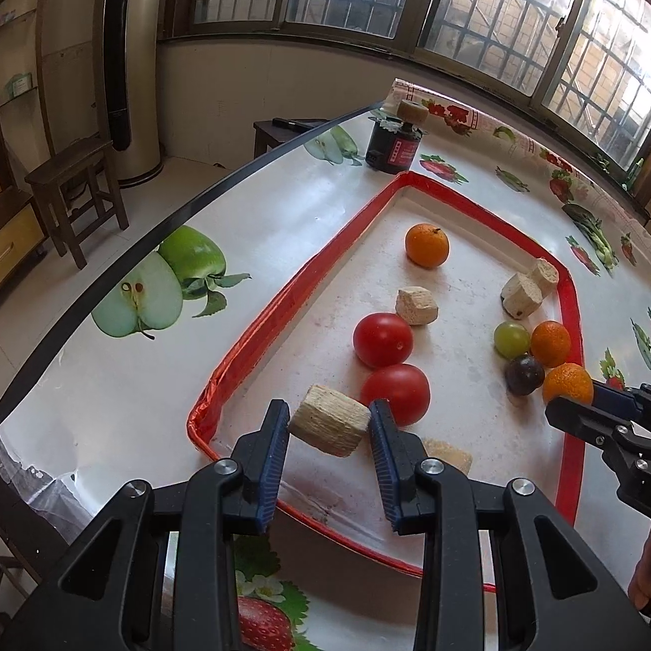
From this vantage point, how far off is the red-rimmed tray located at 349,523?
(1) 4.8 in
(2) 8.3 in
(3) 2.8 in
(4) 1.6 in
(1) 4.8 in
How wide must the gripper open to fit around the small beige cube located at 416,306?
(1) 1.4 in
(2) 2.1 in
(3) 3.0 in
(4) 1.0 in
(4) 1.0 in
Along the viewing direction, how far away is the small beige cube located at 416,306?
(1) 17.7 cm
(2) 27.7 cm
(1) 17.7 cm
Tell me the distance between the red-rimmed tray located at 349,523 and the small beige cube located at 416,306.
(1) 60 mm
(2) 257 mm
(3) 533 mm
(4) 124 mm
(4) 124 mm
